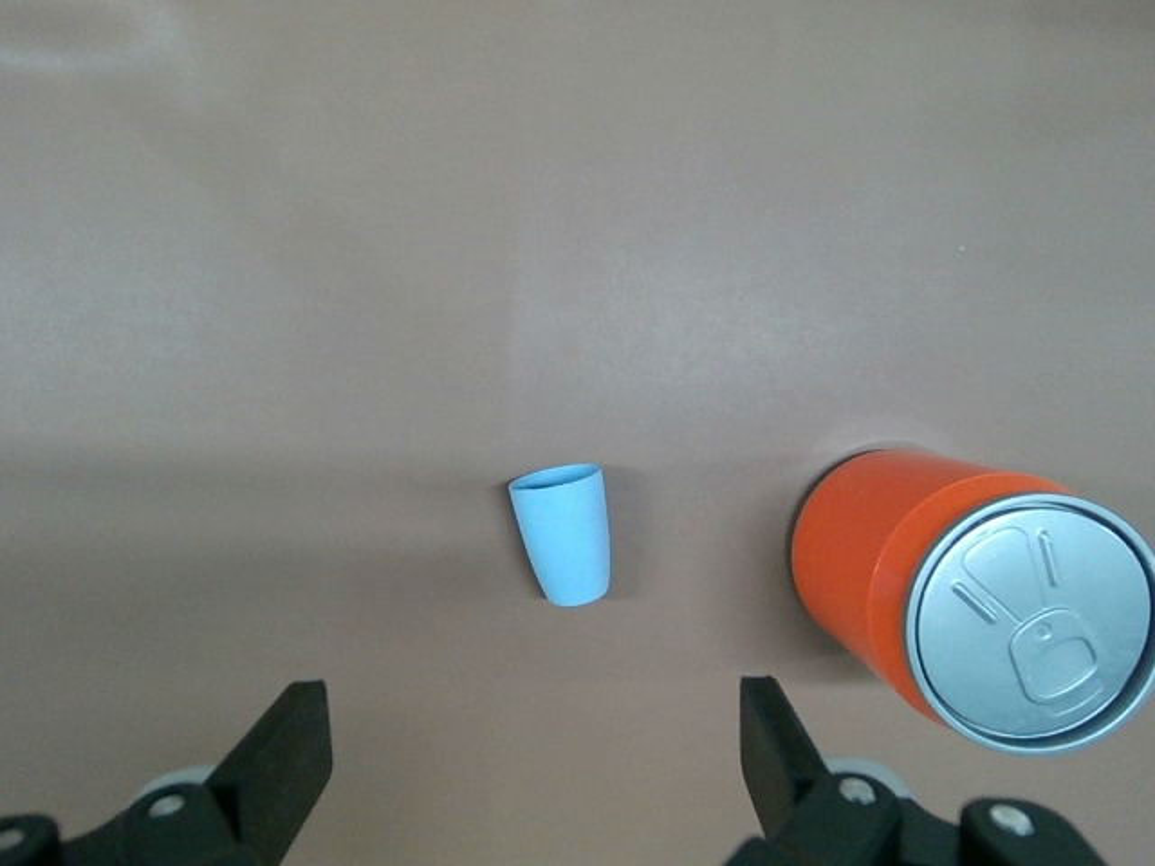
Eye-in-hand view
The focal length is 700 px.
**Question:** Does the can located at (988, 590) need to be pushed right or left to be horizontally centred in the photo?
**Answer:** Left

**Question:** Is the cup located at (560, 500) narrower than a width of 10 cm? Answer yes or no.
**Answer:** Yes

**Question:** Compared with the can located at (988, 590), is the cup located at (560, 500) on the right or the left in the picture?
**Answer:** Left

